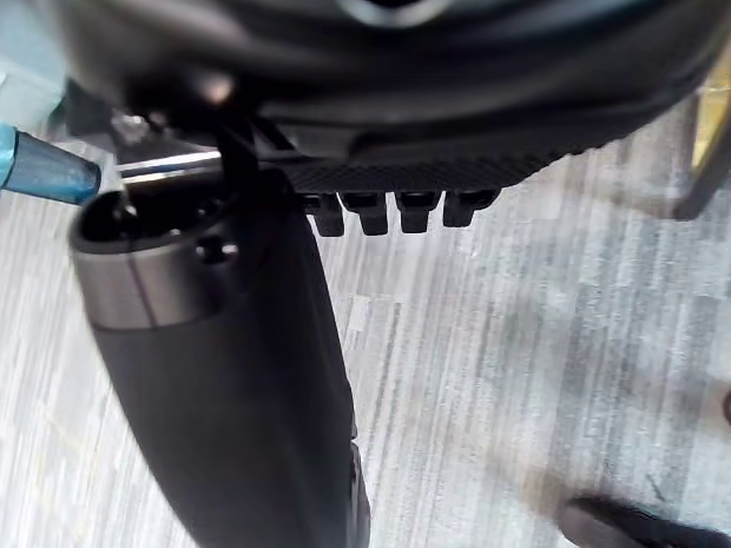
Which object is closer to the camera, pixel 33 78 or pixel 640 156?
pixel 640 156

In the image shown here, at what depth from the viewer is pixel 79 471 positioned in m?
1.15

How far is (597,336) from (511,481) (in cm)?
24.5

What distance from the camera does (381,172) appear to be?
6.1cm

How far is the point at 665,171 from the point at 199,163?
2.064 ft

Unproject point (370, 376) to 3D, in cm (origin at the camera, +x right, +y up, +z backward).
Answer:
(1.1, -19.0, -64.7)

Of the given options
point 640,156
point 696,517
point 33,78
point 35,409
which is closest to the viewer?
point 696,517

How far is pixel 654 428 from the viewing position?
17.28 inches

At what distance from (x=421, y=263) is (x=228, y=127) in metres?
0.60

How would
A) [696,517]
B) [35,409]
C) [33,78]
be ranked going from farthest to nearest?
[35,409]
[33,78]
[696,517]

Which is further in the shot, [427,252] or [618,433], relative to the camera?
[427,252]

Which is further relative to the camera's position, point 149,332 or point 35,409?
point 35,409

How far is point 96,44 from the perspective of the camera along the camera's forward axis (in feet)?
0.14

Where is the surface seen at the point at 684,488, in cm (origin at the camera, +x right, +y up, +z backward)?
(39.8, -26.8, -41.3)

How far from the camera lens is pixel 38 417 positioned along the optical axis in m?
1.38

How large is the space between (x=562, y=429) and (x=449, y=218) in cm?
50.6

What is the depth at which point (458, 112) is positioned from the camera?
47 mm

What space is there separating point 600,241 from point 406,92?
0.57 metres

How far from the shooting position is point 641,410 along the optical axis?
449mm

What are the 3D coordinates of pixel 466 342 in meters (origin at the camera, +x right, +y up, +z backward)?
(0.166, -0.113, -0.571)

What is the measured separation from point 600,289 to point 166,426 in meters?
0.58

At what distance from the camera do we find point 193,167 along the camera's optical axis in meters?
0.05

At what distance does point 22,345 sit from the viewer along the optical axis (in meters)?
1.58
